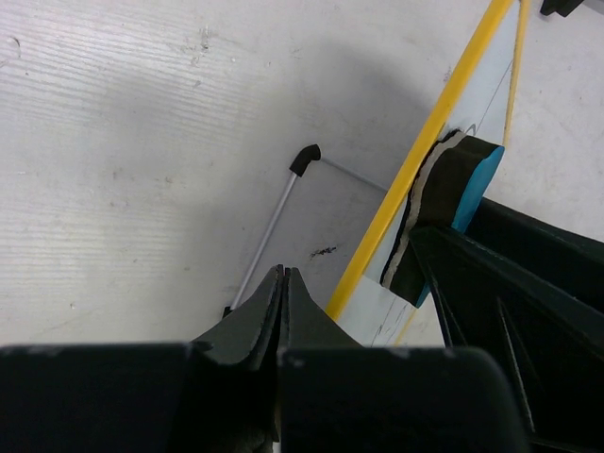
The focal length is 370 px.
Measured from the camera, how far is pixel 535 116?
34.5cm

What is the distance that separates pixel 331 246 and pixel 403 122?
11.4 centimetres

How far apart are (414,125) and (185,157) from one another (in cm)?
18.0

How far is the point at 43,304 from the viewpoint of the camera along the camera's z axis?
23.3 centimetres

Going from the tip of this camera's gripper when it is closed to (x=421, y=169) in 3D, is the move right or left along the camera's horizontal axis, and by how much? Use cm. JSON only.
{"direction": "right", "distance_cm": 4.8}

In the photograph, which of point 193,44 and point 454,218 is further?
point 193,44

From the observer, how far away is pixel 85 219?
228 mm

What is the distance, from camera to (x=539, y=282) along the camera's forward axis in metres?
0.12

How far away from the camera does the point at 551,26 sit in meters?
0.32

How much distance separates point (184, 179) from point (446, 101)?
0.17 meters

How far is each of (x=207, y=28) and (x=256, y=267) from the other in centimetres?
16.3

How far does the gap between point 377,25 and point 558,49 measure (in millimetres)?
192

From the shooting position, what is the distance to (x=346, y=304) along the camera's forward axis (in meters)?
0.13

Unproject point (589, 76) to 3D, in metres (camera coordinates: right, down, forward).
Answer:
(0.280, -0.149, 0.356)

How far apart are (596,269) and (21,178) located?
0.28 metres

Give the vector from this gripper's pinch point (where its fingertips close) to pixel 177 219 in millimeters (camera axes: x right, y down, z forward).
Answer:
(-77, -25, 100)

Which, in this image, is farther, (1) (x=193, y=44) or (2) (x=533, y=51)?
(2) (x=533, y=51)

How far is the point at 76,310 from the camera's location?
242 millimetres

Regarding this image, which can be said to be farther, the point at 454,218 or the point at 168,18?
the point at 168,18

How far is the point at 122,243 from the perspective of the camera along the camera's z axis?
0.24 metres

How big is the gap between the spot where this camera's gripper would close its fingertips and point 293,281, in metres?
0.03

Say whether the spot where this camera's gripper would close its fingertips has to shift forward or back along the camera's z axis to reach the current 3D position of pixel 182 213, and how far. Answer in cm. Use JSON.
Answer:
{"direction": "forward", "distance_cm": 10.0}

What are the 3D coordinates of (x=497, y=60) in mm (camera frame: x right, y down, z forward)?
(80, -69, 149)

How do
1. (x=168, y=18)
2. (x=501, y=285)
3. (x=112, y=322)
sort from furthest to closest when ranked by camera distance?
(x=112, y=322) → (x=168, y=18) → (x=501, y=285)

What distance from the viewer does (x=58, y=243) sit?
0.23 m

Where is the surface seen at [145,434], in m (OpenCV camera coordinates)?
(-0.012, 0.016, 0.029)

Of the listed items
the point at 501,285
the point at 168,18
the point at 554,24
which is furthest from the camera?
the point at 554,24
